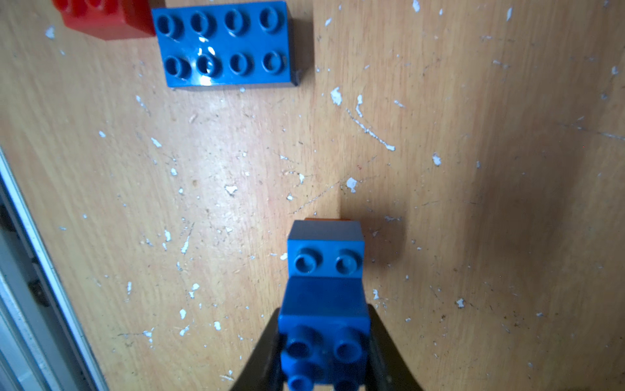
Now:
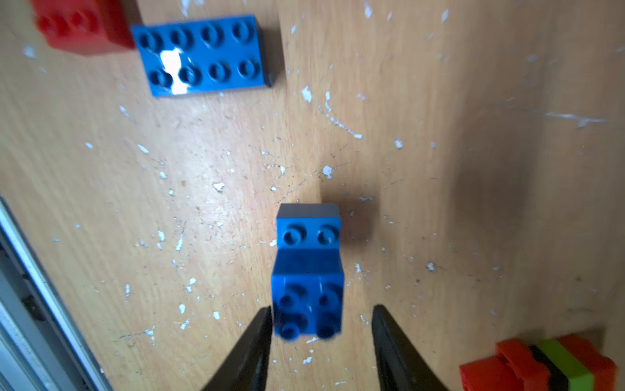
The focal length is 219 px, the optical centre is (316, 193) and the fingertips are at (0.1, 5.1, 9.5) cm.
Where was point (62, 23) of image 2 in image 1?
[79, 2]
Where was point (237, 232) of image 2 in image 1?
[246, 240]
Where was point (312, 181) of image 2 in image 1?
[332, 194]
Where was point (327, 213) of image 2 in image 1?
[348, 235]
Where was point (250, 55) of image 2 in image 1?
[277, 47]
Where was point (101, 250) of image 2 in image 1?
[106, 243]
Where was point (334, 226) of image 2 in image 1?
[356, 252]
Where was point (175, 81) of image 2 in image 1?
[193, 72]
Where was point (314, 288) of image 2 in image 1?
[332, 334]
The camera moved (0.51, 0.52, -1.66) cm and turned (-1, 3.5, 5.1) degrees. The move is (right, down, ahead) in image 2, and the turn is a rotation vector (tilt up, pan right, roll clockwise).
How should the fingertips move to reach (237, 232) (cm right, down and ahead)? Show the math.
In image 1: (246, 240)
Lens distortion: small
Corrected for the turn = (246, 240) rotated by (1, -3.5, -5.1) degrees = (236, 244)
Shift in y = 244 - 232 = 12 px
Pixels from centre = 244 - 193 = 51 px
Depth = (focal length × move down - pixels from centre × move ahead) / shift = (219 × 0.52 - 51 × (-1.66)) / 12 = (113.88 - (-84.66)) / 12 = 198.54 / 12 = 16.5 cm
Right of the camera ≈ -6.0 cm
Down from the camera ≈ 2.7 cm
From the fingertips = (right, down, depth) - fingertips = (-6.0, 2.7, 16.5) - (0.1, 5.1, 9.5) = (-6.1, -2.4, 7.0) cm
Between the fingers? no
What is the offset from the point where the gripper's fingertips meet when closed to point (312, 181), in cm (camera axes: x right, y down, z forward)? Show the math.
In image 1: (332, 194)
Lens distortion: small
Corrected for the turn = (332, 194) rotated by (1, -3.5, -5.1) degrees = (318, 189)
Shift in y = 189 - 181 = 8 px, too small to triangulate
Estimated depth ≈ 15.7 cm
Right of the camera = (x - centre x) × depth / focal length = (312 - 316) × 15.7 / 219 = -0.3 cm
Down from the camera = (y - centre y) × depth / focal length = (181 - 193) × 15.7 / 219 = -0.9 cm
From the fingertips = (right, down, depth) - fingertips = (-0.3, -0.9, 15.7) - (0.1, 5.1, 9.5) = (-0.4, -6.0, 6.2) cm
Between the fingers? no
